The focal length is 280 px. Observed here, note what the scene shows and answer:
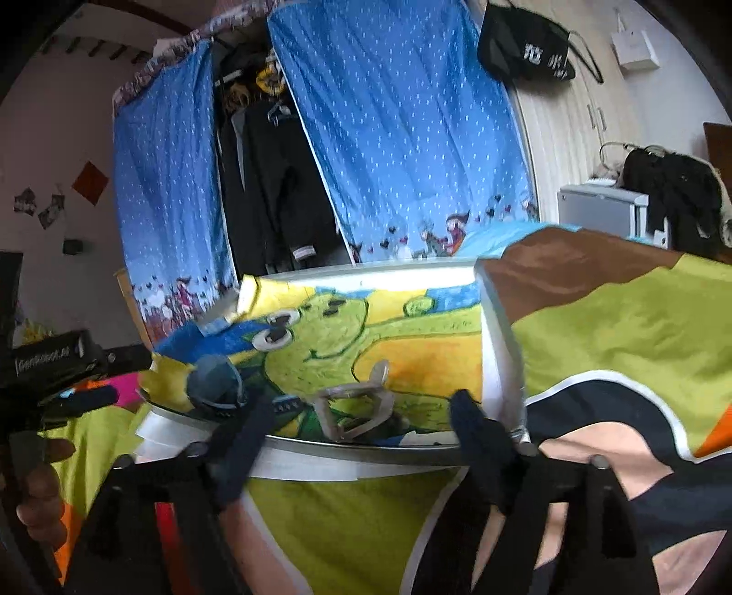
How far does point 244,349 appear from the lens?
31.2 cm

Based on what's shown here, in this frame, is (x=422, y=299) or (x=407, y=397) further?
(x=422, y=299)

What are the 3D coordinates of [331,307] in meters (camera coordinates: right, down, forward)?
(-0.037, -0.014, 0.353)

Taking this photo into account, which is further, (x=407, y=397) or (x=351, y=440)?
(x=407, y=397)

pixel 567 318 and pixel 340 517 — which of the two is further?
pixel 567 318

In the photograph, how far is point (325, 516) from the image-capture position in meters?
0.150

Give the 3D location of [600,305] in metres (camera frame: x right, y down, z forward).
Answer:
(0.248, -0.014, 0.215)

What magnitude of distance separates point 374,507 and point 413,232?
0.825m

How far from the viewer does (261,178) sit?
0.815 m

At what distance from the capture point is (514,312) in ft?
0.835

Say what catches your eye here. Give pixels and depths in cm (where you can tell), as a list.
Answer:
- tray [498,330]: 22.3 cm
- clear clip [357,407]

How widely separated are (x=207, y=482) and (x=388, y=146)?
35.72 inches

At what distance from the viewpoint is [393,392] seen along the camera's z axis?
21.8cm

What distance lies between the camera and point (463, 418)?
0.094 meters

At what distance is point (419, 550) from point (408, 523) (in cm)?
2.0

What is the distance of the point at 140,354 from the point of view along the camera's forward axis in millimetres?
149

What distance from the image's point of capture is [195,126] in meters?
0.695

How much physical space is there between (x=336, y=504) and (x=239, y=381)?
13.3 cm
